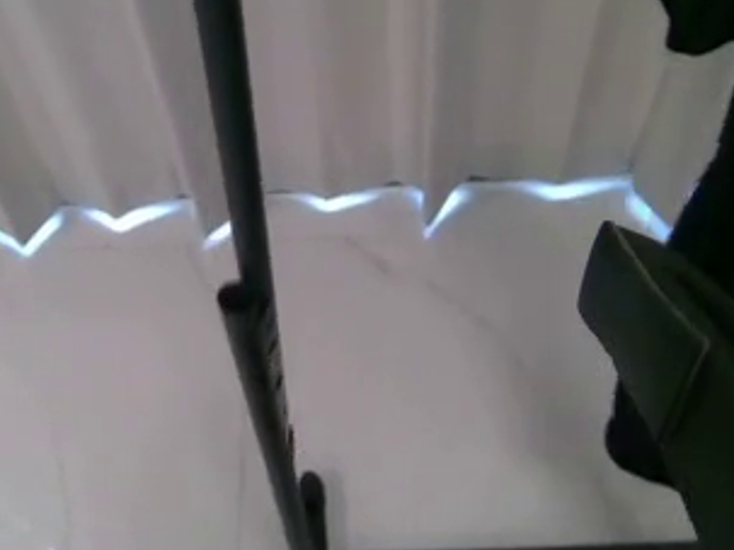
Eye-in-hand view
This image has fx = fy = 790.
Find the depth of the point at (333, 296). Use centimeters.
approximately 137.1 centimeters
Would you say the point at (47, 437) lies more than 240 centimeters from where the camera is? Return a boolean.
false
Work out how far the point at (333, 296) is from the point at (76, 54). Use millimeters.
approximately 577 millimeters
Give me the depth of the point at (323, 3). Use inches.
approximately 43.9 inches
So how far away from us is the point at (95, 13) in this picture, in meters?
approximately 1.078 meters
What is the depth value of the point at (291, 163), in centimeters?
approximately 141.2 centimeters
